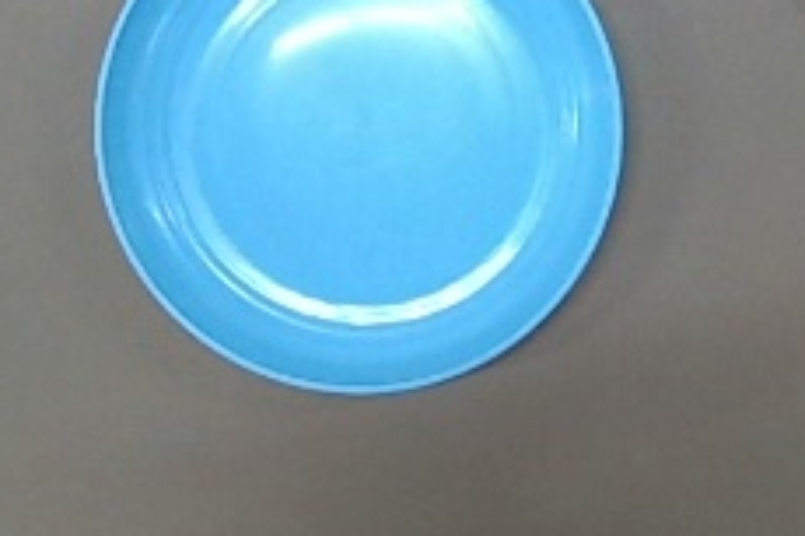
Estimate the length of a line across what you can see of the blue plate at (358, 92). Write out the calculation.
Real size ≈ 19.7 cm
Opposite edges: (96, 129), (621, 129)
Apparent size = 621 - 96 = 525 px
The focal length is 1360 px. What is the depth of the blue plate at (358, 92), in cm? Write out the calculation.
Depth = focal length * real size / apparent size = 1360 * 19.7 / 525 = 51.0 cm
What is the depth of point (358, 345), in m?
0.522
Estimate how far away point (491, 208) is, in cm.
52.3
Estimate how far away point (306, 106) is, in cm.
52.5
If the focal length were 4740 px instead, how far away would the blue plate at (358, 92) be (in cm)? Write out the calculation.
Depth = focal length * real size / apparent size = 4740 * 19.7 / 525 = 177.9 cm
